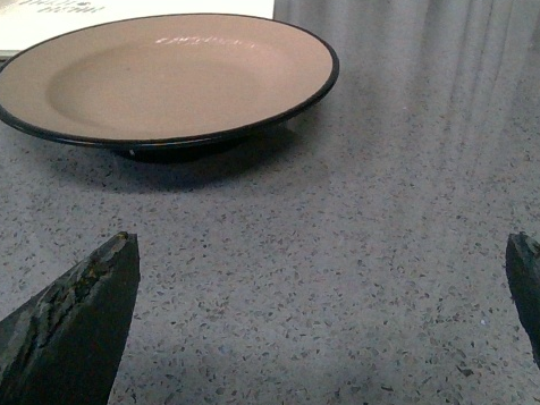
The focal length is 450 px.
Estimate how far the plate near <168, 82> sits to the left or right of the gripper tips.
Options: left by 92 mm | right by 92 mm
left by 92 mm
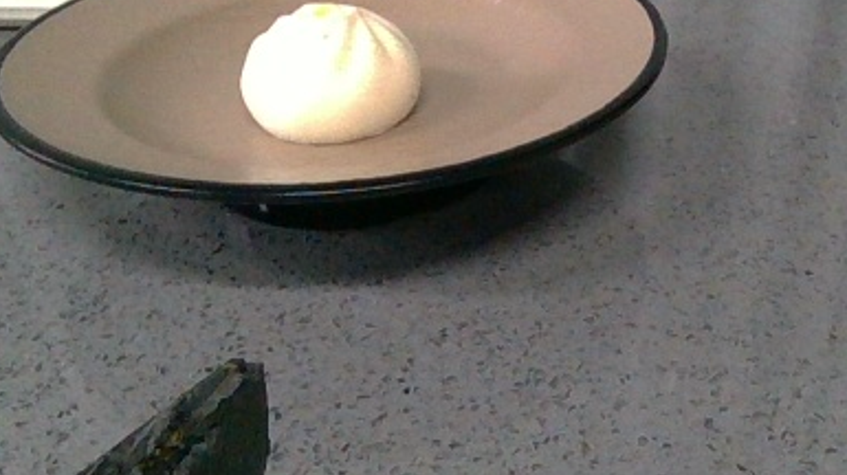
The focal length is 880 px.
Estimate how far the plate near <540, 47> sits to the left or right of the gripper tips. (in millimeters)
left by 6 mm
